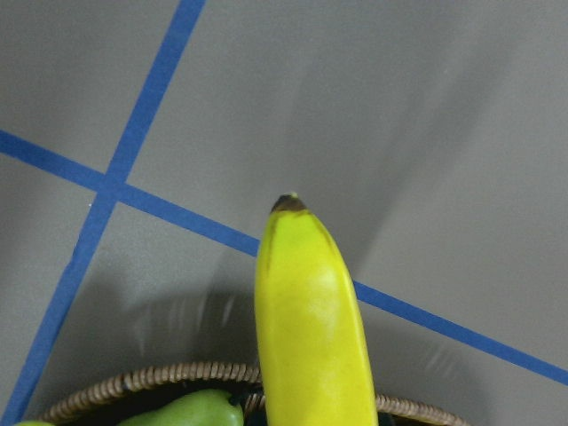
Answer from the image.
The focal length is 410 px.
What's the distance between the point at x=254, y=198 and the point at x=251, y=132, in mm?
About 34 millimeters.
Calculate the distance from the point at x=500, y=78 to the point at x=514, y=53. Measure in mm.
About 14 millimeters.
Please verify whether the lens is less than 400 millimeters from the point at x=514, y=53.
Yes.
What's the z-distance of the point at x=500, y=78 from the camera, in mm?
About 223 millimeters.
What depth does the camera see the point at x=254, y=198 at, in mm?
About 218 millimeters.
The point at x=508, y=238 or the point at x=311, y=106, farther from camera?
The point at x=508, y=238.
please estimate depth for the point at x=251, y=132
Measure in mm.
About 208 millimeters.
